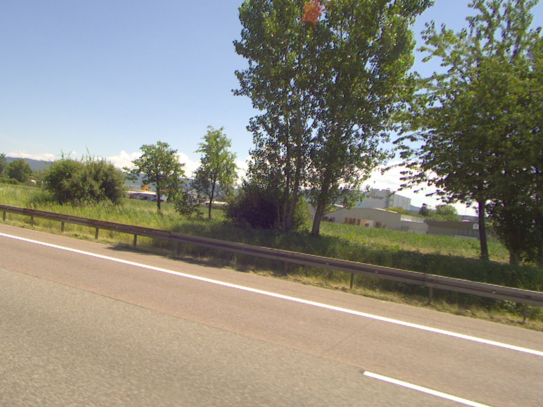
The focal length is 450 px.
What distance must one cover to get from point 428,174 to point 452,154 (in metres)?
1.22

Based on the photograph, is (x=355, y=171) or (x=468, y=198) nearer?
(x=468, y=198)

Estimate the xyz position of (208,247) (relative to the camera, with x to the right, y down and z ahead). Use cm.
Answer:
(-208, 139, 1440)

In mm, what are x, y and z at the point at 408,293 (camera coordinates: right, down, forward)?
(3979, 2570, 13848)

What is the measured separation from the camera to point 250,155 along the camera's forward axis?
66.2 feet

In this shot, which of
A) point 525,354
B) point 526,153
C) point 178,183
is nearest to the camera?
point 525,354

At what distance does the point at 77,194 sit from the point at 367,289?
54.9 ft

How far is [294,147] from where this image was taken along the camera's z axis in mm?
19637

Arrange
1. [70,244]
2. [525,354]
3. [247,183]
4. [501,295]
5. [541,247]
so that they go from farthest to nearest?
[247,183] > [541,247] > [70,244] > [501,295] > [525,354]

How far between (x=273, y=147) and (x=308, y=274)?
699cm

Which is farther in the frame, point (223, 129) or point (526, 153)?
point (223, 129)

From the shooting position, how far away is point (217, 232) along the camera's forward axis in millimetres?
18567

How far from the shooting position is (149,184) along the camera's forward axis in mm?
23974

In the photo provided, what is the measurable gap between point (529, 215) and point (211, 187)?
1374cm

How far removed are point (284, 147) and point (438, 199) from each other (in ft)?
22.1

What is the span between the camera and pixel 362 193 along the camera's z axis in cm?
1888

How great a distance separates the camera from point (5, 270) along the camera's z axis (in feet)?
25.8

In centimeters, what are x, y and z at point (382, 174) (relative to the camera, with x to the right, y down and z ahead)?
(449, -114, 1926)

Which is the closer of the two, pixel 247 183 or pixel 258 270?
pixel 258 270

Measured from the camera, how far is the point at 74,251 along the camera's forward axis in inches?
497

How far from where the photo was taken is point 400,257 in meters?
16.2

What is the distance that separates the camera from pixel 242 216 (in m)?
20.4

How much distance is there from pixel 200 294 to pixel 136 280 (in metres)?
1.57
